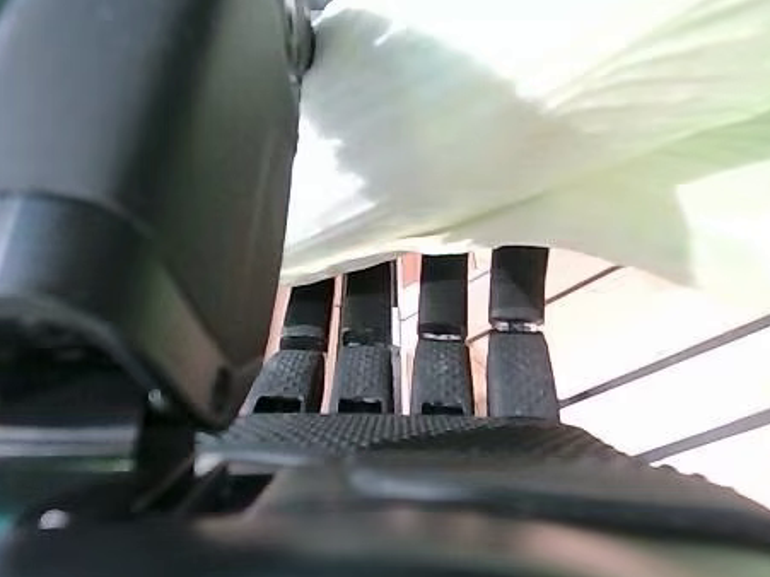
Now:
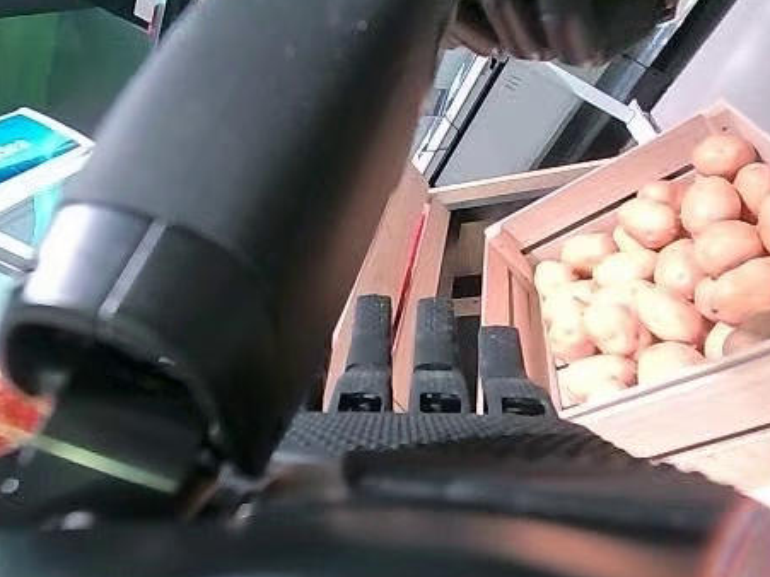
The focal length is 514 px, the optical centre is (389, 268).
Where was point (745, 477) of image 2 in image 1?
[626, 297]
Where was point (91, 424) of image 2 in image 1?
on the gripper
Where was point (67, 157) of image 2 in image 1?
out of view
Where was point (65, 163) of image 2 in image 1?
out of view
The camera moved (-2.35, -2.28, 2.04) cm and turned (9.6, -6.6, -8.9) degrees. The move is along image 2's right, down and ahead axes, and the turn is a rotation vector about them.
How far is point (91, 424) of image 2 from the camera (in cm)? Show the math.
Same point in image 1: it moves with the camera, so can't triangulate
Estimated depth ≈ 4.7 cm
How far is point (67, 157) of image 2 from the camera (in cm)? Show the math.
Same point in image 1: out of view, so can't triangulate
Estimated depth ≈ 140.5 cm
